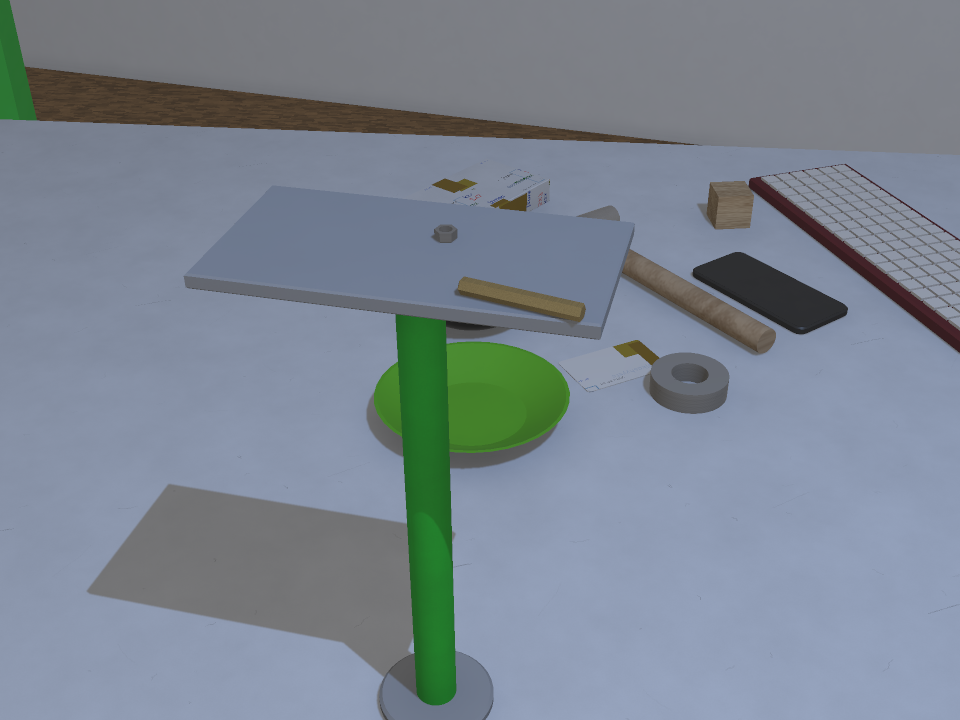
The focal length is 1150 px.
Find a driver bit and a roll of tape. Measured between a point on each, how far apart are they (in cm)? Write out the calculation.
Driver bit: pixel (522, 299), depth ≈ 49.1 cm
Roll of tape: pixel (687, 393), depth ≈ 96.2 cm
Difference across the image ≈ 16.5 cm
Depth difference = 96.2 − 49.1 = 47.1 cm
Distance = √(difference across the image² + depth difference²) = √(16.5² + 47.1²) = 49.9 cm
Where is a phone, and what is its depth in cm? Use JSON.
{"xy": [770, 292], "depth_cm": 112.6}
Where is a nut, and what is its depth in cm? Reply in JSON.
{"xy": [445, 233], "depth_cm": 54.5}
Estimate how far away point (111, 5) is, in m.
3.918
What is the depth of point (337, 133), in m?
1.507
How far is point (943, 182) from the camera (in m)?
1.361
